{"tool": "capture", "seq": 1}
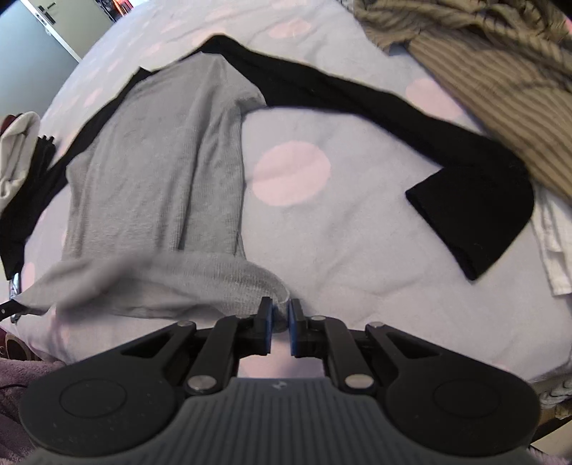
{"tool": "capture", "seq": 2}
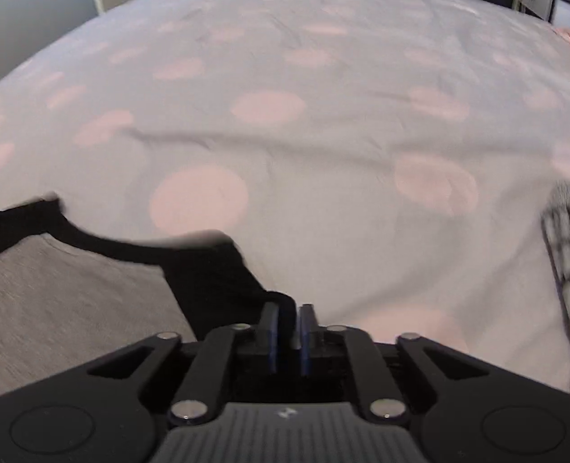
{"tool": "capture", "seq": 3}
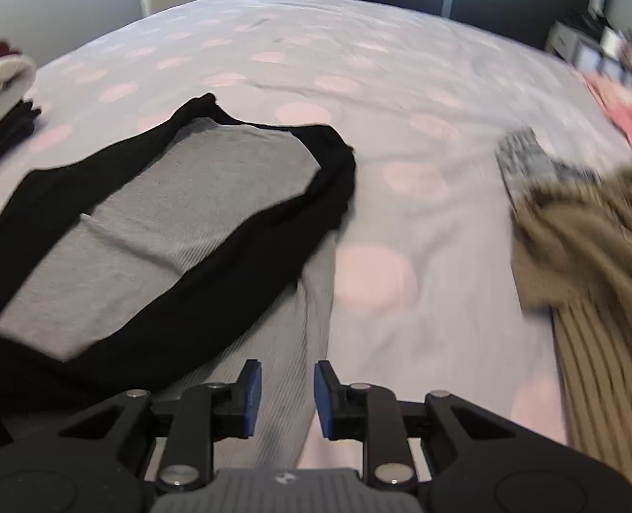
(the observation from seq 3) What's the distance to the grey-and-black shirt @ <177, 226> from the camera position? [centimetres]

30.0 cm

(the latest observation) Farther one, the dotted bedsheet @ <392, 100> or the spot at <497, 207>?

the dotted bedsheet @ <392, 100>

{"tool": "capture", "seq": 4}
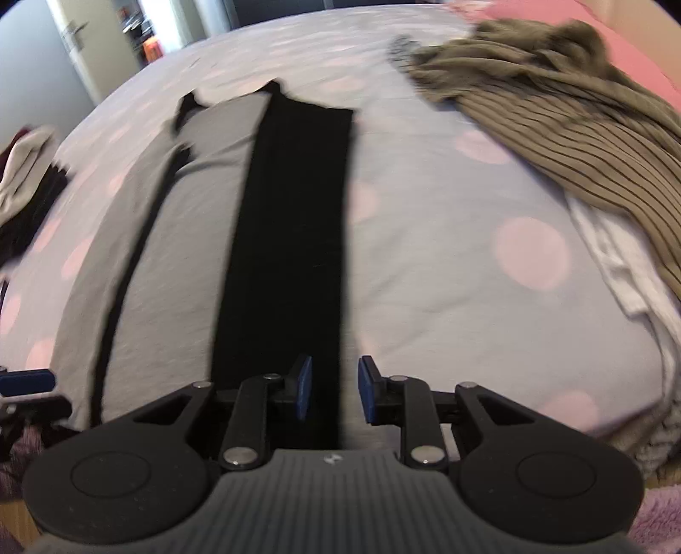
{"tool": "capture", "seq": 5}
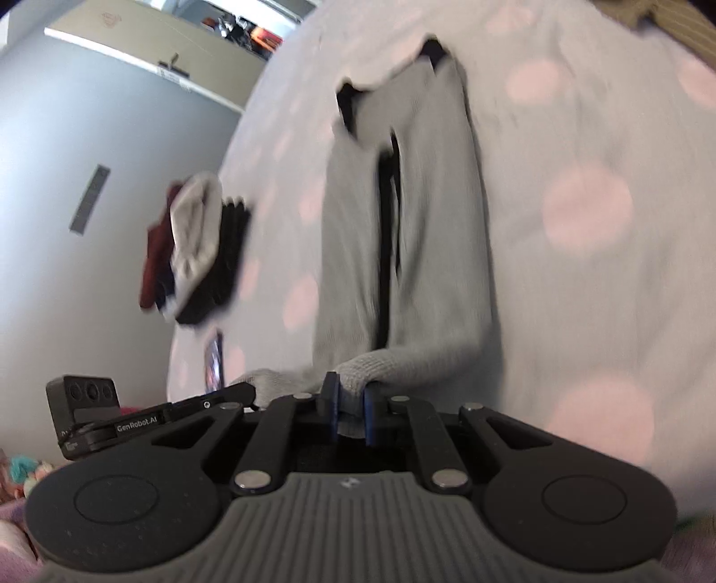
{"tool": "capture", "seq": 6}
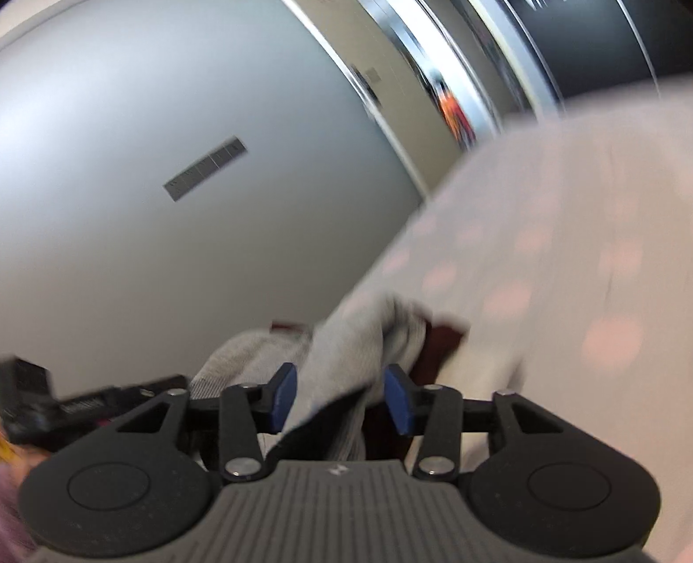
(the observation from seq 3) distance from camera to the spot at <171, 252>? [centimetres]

27.6 cm

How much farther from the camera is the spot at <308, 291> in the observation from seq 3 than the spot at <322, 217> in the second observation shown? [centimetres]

4.9 cm

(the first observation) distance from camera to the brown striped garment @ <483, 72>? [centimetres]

16.8 cm

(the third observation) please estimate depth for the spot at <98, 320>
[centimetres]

23.5 cm

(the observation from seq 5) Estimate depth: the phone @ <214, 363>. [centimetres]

55.5 cm

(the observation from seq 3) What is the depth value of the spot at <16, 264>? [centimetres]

25.8 cm

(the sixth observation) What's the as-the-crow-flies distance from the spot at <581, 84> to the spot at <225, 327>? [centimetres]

244.1 cm

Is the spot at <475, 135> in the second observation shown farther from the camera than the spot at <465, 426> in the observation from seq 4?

yes

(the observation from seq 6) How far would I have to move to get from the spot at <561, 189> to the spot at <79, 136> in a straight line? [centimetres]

169.2 cm

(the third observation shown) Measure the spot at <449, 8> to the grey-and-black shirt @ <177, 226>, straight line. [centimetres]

229.3 cm

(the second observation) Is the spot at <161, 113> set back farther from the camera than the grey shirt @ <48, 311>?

yes

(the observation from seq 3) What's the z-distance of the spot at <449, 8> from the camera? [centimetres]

174.9 cm

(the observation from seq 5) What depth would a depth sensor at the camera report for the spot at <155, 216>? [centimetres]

159.9 cm

